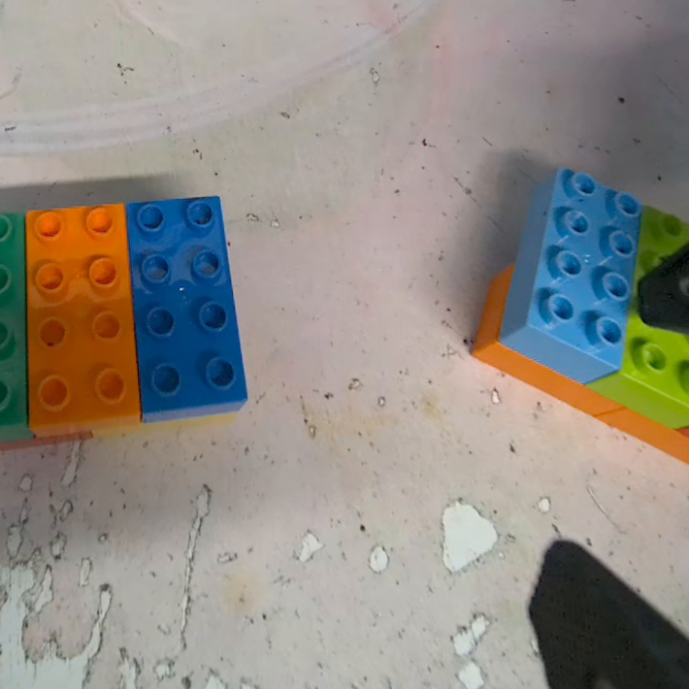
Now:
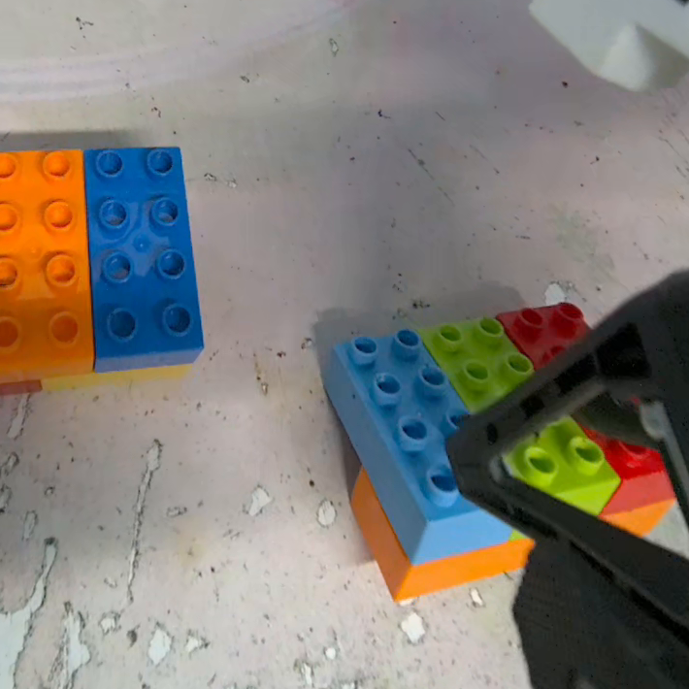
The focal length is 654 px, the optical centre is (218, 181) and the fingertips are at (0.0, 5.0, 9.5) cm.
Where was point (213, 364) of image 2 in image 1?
[259, 407]
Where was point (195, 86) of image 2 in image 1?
[236, 126]
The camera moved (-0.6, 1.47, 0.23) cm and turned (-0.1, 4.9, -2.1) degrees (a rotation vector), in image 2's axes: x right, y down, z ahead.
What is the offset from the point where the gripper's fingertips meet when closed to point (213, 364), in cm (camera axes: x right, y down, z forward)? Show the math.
In image 1: (259, 407)
Lens distortion: small, but non-square pixels can throw off triangulation
Depth by eye ≈ 23.0 cm
Right of the camera ≈ -0.2 cm
Down from the camera ≈ 6.0 cm
From the fingertips = (right, down, depth) − fingertips = (-0.2, 6.0, 23.0) − (0.0, 5.0, 9.5) = (-0.2, 1.0, 13.5) cm
Between the fingers? no
